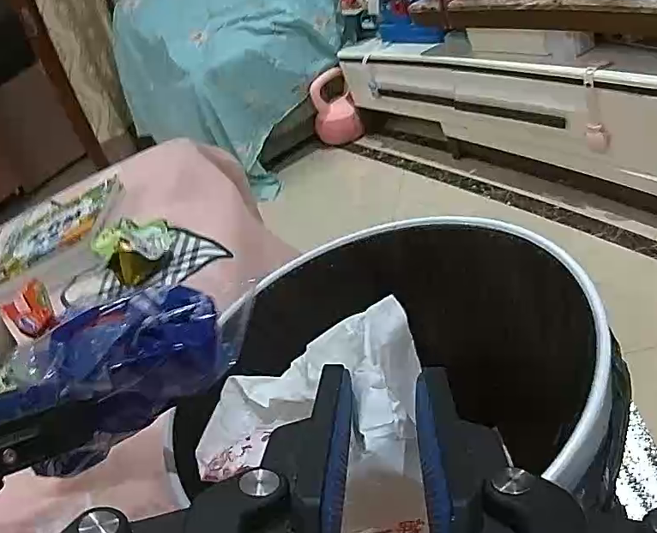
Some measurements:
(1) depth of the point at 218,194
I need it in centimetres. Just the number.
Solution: 55.5
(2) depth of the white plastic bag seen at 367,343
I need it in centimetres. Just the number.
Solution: 14.6
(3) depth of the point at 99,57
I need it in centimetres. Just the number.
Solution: 219.0
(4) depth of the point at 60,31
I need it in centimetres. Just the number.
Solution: 204.8
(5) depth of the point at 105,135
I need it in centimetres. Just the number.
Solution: 234.4
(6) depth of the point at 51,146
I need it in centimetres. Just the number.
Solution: 345.7
